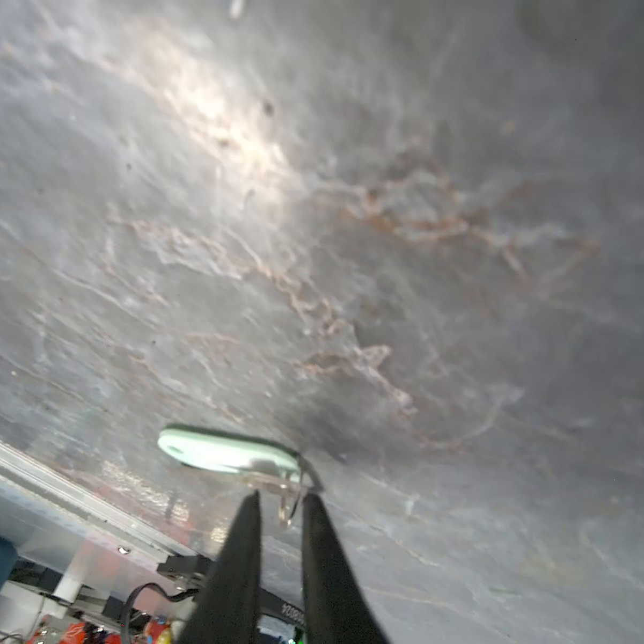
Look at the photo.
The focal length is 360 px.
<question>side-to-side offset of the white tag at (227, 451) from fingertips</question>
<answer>For the white tag at (227, 451): 1.5 cm left.</answer>
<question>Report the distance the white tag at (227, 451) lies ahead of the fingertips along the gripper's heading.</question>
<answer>About 1.9 cm along the axis.</answer>
